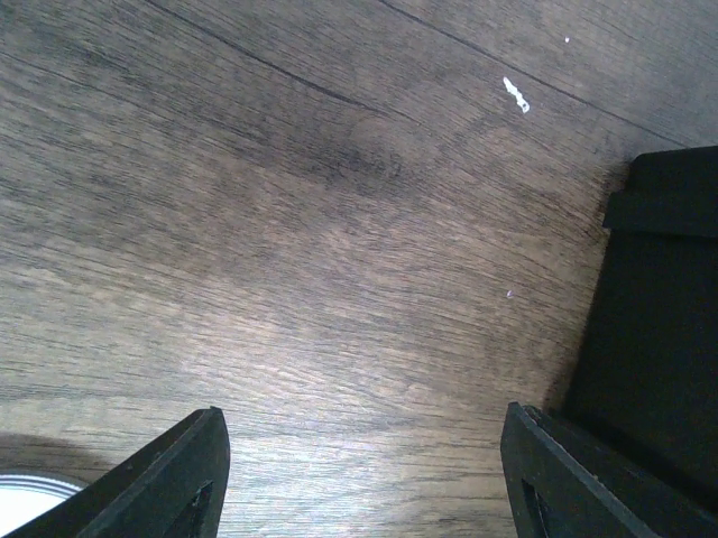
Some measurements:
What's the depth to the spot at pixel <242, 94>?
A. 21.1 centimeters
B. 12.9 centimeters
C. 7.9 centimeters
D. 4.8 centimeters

B

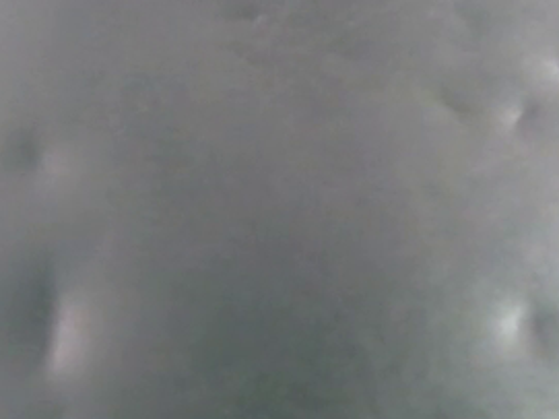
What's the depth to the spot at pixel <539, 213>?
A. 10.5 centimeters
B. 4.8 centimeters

B

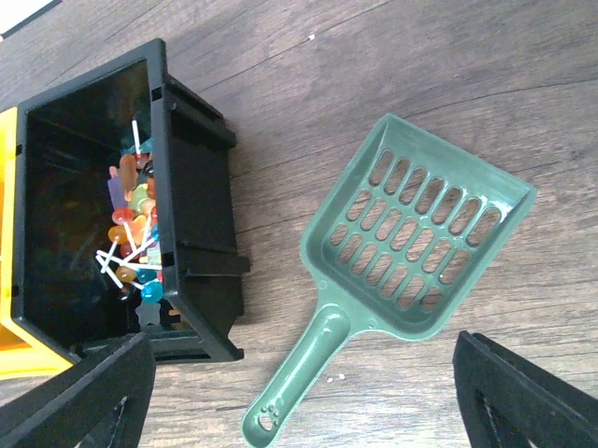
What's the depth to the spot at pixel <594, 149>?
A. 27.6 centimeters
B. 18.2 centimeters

B

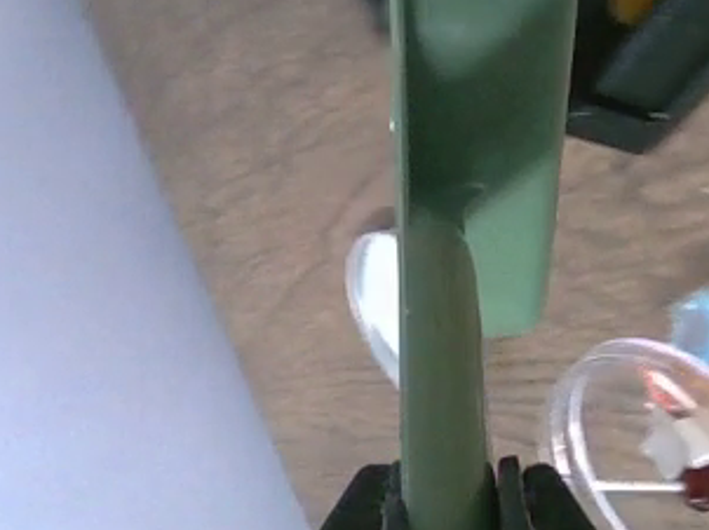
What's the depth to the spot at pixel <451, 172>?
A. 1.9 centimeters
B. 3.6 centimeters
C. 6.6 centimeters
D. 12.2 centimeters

D

